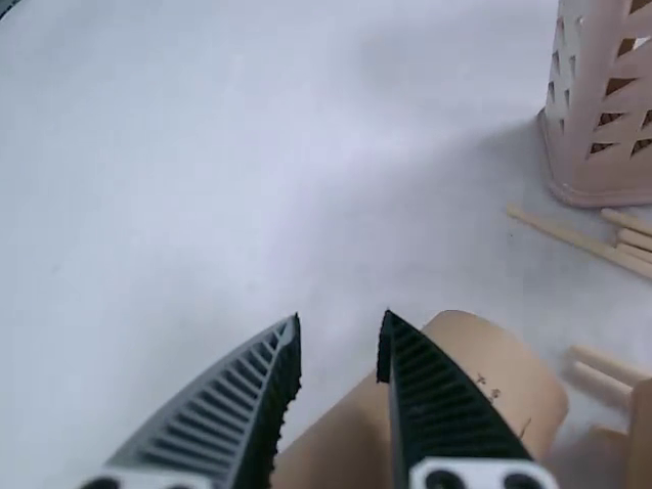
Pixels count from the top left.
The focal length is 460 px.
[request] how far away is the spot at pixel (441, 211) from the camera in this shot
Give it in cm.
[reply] Roughly 22.9 cm from the viewpoint.
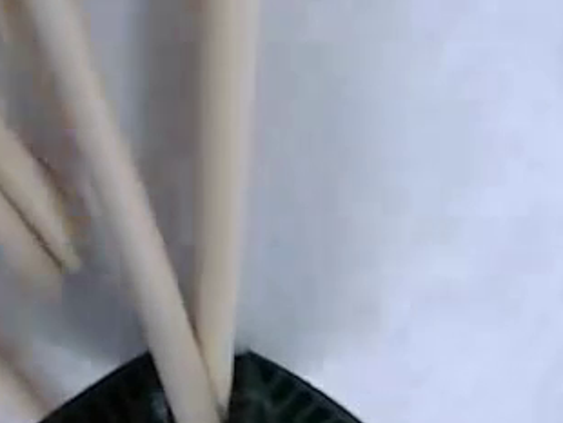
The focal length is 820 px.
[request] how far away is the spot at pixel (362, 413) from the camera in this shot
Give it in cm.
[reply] Roughly 12.4 cm from the viewpoint.
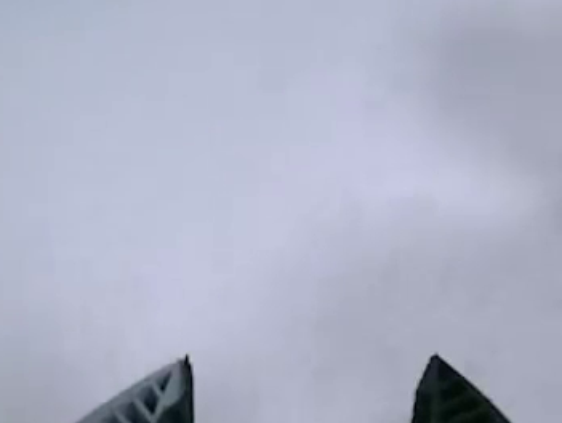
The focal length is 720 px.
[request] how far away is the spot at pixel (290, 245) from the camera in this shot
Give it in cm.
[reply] Roughly 26.9 cm from the viewpoint.
